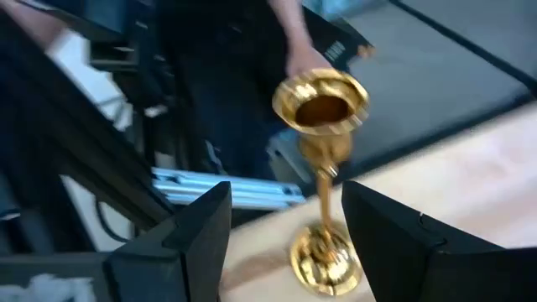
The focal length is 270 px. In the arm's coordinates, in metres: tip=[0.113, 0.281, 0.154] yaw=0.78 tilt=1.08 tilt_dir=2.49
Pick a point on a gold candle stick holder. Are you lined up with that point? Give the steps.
Gold candle stick holder: pixel (321, 99)
Spot straight below the gripper: (325, 293)
Offset right in the picture ≈ 0.018 m
Offset up in the picture ≈ 0.028 m
Picture right, in the arm's axes = (cos(yaw), sin(yaw)) = (cos(0.78), sin(0.78)) = (0.711, 0.703)
Picture up, in the arm's axes = (-sin(yaw), cos(yaw)) = (-0.703, 0.711)
Move = offset right × picture right + offset up × picture up = 0.018 × (0.711, 0.703) + 0.028 × (-0.703, 0.711) = (-0.007, 0.033) m
Goal = tip + move = (0.113, 0.281) + (-0.007, 0.033) = (0.106, 0.314) m
Distance to move = √((-0.007)² + 0.033²) = 0.034 m
Lined up (within 0.02 m)? 0.034 ≥ 0.02, so no
